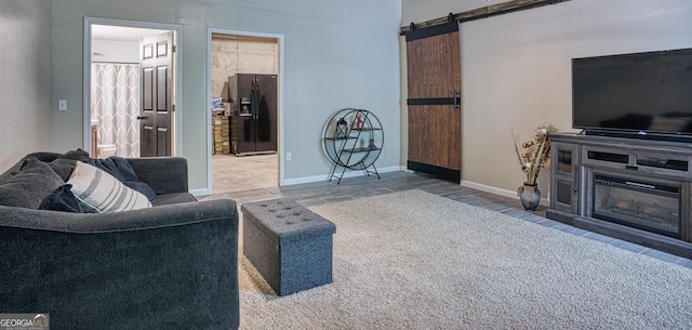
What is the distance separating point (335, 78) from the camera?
6176 millimetres

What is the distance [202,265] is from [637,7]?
4237 mm

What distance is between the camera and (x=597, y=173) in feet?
12.0

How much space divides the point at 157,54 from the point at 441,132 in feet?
13.2

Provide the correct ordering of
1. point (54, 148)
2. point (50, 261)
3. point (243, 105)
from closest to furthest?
point (50, 261) → point (54, 148) → point (243, 105)

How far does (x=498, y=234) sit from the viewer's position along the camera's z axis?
11.7 ft

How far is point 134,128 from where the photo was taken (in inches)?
342

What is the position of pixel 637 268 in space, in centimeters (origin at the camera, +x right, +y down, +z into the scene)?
(198, 71, 279)

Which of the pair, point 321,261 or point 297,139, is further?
point 297,139

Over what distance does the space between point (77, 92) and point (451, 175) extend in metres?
4.76

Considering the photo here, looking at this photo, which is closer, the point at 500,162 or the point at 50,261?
the point at 50,261

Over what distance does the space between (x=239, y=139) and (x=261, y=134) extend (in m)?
0.52

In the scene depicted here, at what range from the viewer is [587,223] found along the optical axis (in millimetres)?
3678

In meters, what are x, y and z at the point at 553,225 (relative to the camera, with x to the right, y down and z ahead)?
(1.94, 0.57, 3.84)

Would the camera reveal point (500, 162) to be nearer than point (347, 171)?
Yes

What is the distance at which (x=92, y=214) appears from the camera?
150 cm

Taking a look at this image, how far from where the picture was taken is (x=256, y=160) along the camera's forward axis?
848 cm

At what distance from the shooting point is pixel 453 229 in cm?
368

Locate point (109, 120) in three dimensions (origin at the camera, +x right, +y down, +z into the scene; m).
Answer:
(-4.90, -0.92, 8.52)

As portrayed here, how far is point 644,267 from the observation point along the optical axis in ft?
9.23

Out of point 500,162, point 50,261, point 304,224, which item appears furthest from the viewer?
point 500,162

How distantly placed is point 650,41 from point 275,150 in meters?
7.52

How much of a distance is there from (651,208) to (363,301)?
2.63 metres
